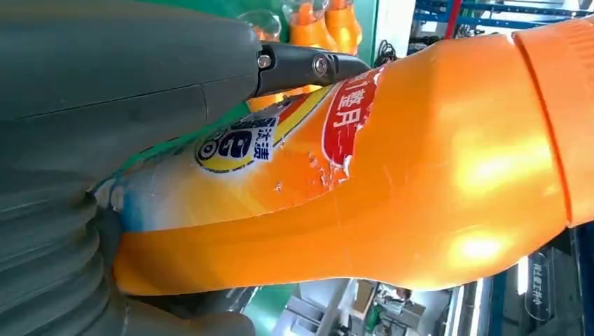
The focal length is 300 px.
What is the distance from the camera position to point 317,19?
38.7cm

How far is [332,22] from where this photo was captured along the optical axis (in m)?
0.456
